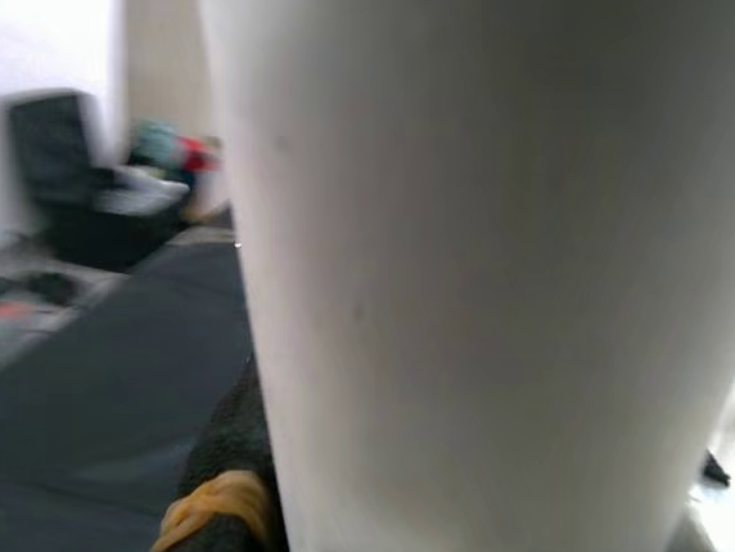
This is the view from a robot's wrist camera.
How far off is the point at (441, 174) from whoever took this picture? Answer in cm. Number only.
4.5
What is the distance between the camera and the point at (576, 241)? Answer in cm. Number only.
4.6
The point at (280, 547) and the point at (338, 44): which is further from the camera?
point at (280, 547)
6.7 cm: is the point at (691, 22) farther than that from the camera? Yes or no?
No.
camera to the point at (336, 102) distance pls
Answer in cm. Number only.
4.6
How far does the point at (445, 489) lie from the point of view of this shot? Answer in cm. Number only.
5.8
